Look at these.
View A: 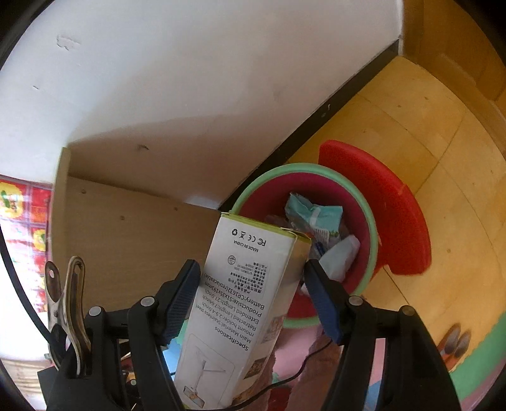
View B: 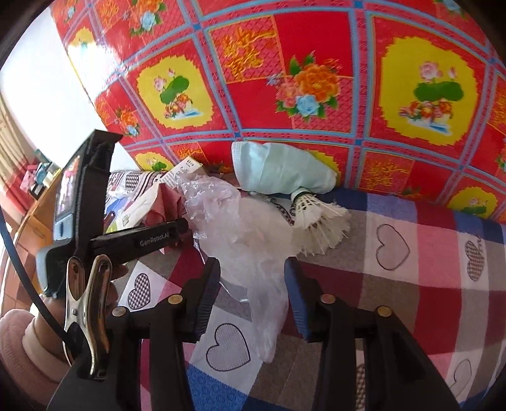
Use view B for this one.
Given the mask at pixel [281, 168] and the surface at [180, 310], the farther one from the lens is the mask at pixel [281, 168].
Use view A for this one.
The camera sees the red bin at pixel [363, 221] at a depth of 10 inches.
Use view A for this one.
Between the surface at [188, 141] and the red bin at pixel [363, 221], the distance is 17 inches.
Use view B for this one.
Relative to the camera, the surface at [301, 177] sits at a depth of 8 inches.
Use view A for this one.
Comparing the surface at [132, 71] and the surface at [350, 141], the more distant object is the surface at [350, 141].
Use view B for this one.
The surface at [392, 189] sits 8 inches from the camera.
